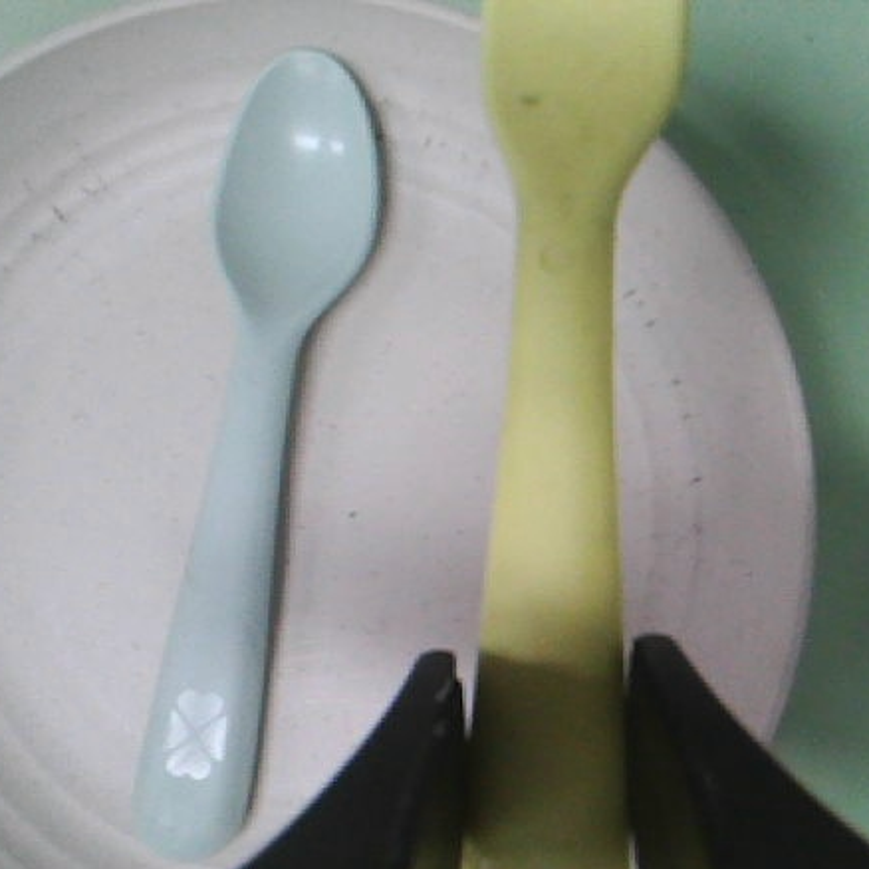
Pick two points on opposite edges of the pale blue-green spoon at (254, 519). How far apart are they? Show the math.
Actual span: about 16.6 cm
Edge pixels: (208, 854), (319, 52)
Span in the image = sqrt((319 - 208)^2 + (854 - 52)^2) = 810 px
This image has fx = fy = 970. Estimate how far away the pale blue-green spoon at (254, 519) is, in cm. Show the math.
Depth = focal length * actual span / span in the image = 970 * 16.6 / 810 = 19.9 cm
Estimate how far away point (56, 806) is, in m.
0.200
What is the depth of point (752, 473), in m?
0.192
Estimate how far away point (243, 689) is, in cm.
20.0
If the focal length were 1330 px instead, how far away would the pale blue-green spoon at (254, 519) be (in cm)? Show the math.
Depth = focal length * actual span / span in the image = 1330 * 16.6 / 810 = 27.3 cm
